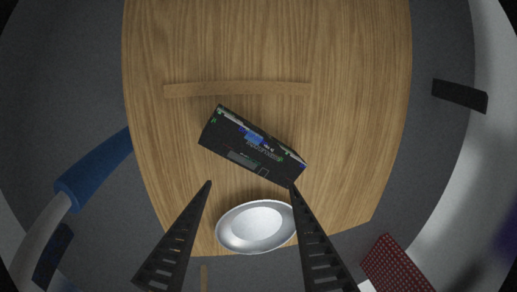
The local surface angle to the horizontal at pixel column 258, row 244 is 22°.
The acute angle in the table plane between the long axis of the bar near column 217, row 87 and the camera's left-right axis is 1°.
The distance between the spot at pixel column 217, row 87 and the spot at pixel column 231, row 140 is 7.2 centimeters.
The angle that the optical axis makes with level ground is 65°.
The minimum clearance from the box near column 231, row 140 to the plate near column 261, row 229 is 4.3 centimeters.
